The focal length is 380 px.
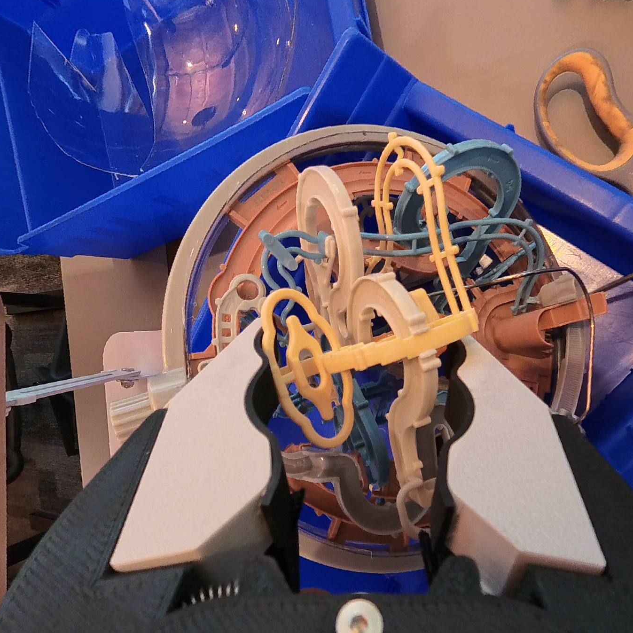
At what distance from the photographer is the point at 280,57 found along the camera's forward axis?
0.293 m

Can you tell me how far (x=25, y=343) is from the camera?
6.042 ft

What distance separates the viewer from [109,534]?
6.5 centimetres

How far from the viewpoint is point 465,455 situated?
7.2 centimetres

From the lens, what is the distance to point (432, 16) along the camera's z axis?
10.52 inches

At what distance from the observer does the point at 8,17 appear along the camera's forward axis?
0.385m

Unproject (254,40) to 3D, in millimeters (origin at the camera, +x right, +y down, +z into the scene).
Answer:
(-39, -189, 301)

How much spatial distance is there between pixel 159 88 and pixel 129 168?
0.064 meters

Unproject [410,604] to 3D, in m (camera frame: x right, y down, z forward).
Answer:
(0.013, 0.039, 0.045)

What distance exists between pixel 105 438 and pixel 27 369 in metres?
1.712

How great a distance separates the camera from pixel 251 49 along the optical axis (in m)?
0.301

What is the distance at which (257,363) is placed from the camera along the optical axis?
10.8cm

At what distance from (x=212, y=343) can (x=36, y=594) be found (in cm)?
10.1

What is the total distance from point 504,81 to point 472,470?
26.1 centimetres

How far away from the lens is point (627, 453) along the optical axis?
0.453 ft

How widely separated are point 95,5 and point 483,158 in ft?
1.225

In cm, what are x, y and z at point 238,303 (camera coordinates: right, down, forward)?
(-2.9, -0.3, 15.2)

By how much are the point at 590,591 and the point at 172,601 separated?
2.44 inches
